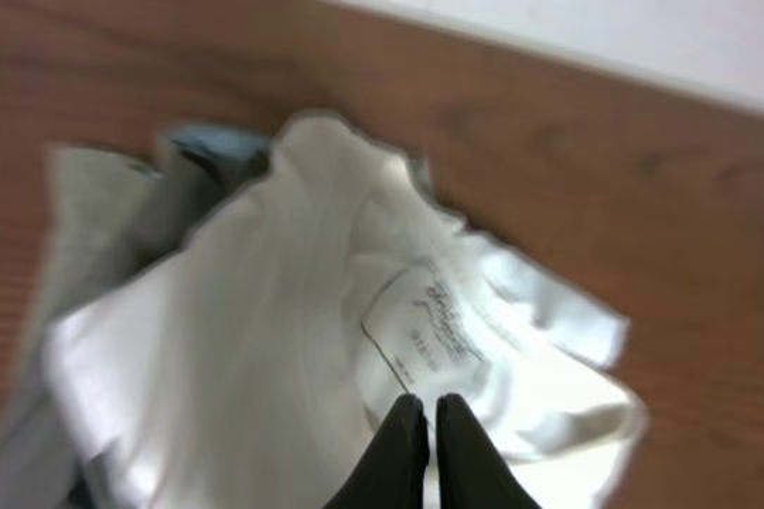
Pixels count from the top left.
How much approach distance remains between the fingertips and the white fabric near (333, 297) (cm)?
It's 10.1 cm.

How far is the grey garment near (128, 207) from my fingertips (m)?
Distance is 0.234 m.

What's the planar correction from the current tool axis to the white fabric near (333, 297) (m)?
It's 0.042 m left and 0.033 m down in the gripper's frame.

